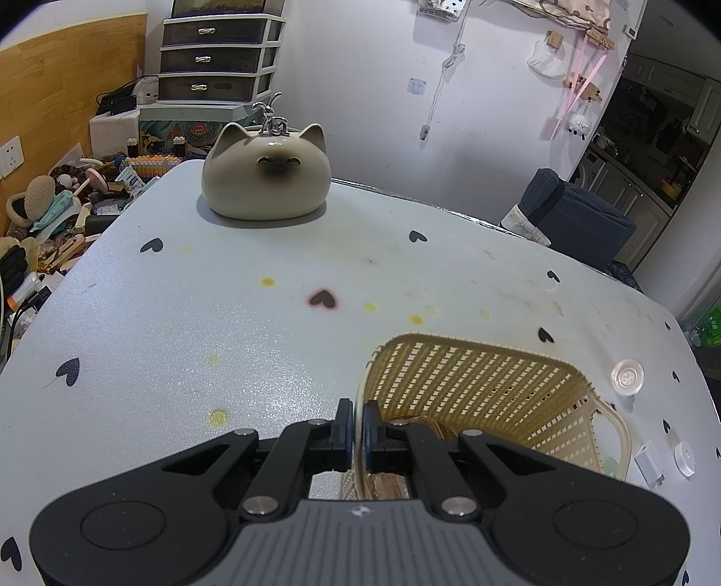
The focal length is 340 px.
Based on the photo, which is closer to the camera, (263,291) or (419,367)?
(419,367)

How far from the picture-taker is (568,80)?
72.7cm

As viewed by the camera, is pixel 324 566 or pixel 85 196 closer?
pixel 324 566

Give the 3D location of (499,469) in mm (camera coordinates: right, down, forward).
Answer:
(34, 33, 70)

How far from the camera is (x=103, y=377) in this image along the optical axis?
0.228 m

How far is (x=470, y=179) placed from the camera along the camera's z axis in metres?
1.105

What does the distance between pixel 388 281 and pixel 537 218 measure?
59.1cm

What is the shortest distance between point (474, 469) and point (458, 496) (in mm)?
20

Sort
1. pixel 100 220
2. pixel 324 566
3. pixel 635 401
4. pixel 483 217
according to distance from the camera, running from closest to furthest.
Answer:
pixel 324 566 → pixel 635 401 → pixel 100 220 → pixel 483 217

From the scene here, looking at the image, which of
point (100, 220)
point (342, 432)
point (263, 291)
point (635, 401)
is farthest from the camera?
point (100, 220)

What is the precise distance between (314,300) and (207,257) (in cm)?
13.6

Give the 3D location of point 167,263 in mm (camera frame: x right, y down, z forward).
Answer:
(-215, -74, 328)

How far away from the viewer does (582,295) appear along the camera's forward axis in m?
0.503

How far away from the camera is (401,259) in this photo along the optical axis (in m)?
0.424

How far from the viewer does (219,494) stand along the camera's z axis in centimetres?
6.3

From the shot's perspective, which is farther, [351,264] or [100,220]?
[100,220]

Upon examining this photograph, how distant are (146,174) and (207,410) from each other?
0.846 metres

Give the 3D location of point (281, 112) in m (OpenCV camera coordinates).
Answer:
(-0.271, -0.761, 0.977)

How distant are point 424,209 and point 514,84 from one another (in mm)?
789

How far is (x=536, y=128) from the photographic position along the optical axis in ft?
2.995

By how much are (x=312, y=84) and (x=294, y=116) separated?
0.455ft

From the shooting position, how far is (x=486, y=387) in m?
0.236

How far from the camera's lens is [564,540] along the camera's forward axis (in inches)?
1.70
